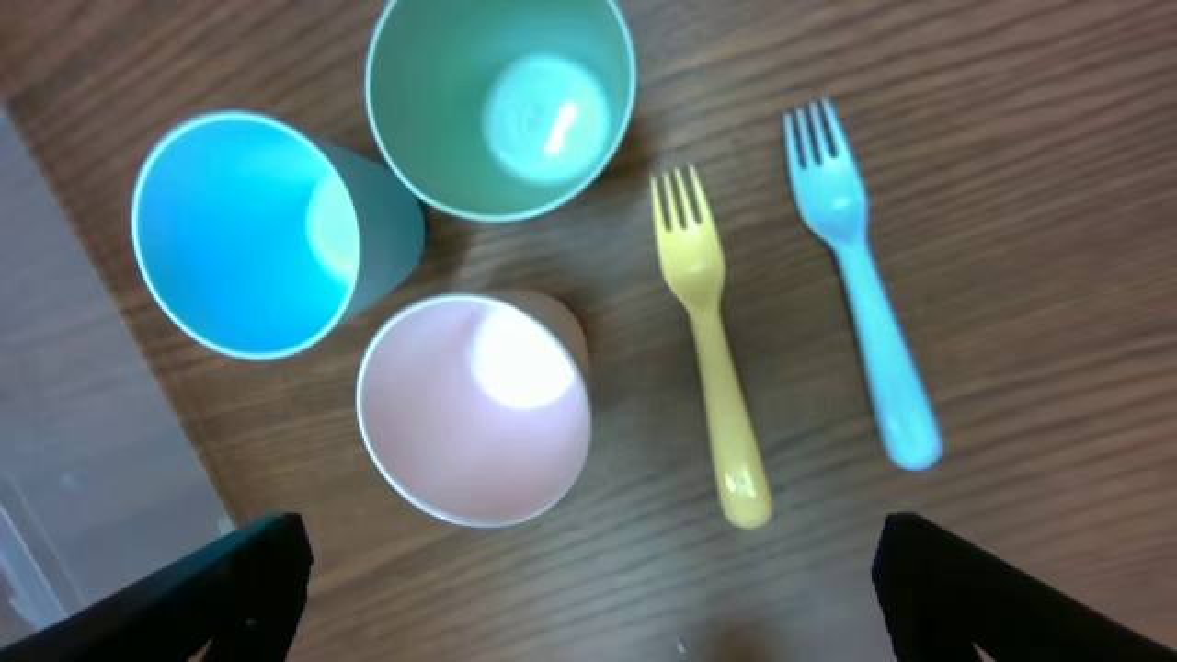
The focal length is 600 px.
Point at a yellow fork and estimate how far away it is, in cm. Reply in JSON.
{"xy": [688, 239], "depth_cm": 24.4}
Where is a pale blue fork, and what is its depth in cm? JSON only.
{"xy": [822, 168], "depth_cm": 23.1}
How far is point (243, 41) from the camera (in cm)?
25.5
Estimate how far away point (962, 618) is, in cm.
7.4
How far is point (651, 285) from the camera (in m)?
0.257
